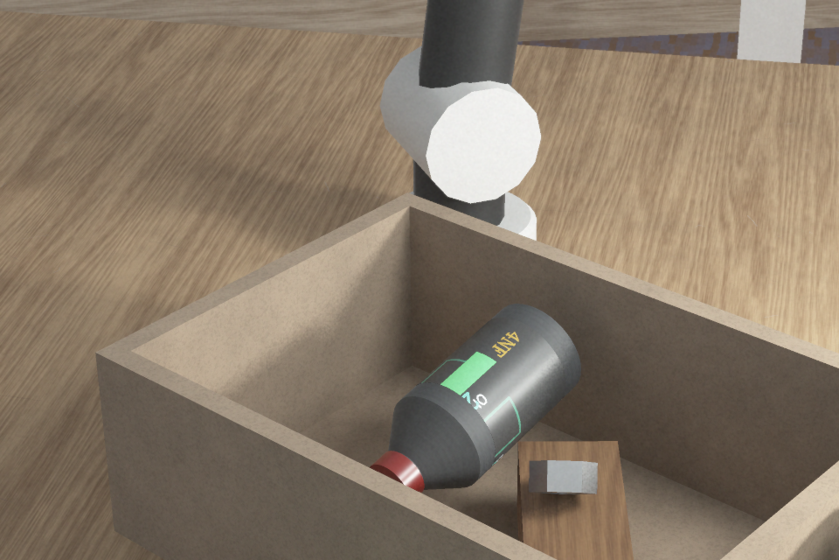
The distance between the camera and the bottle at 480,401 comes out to 42 inches.
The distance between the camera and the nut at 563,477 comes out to 41 inches.
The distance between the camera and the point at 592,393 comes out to 46 inches.
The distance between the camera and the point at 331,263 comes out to 47 inches.
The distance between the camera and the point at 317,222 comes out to 58 inches.
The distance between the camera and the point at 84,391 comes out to 50 inches.
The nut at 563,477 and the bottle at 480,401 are 3 inches apart.
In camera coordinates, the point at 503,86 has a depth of 52 inches.
